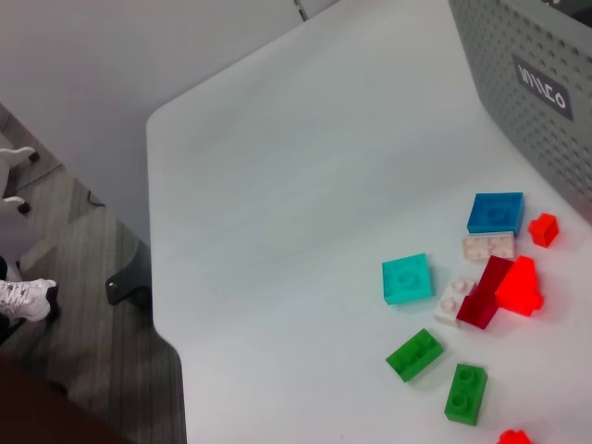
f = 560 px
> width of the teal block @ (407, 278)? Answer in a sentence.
A grasp on the teal block @ (407, 278) requires a jaw opening of about 3.4 centimetres.
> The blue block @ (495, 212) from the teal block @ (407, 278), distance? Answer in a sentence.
The distance of the blue block @ (495, 212) from the teal block @ (407, 278) is about 7.5 centimetres.
